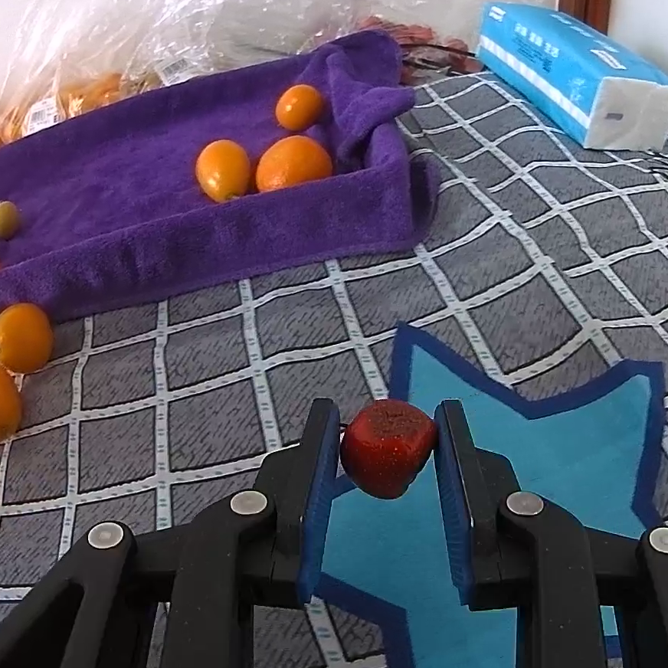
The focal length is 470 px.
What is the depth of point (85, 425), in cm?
16.0
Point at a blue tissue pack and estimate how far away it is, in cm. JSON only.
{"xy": [577, 86], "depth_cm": 26.4}
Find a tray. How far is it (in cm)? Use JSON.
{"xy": [194, 254], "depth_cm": 20.3}
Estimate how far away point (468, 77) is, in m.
0.347
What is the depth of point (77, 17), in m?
0.340
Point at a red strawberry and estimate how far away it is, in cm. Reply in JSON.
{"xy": [386, 446], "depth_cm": 10.6}
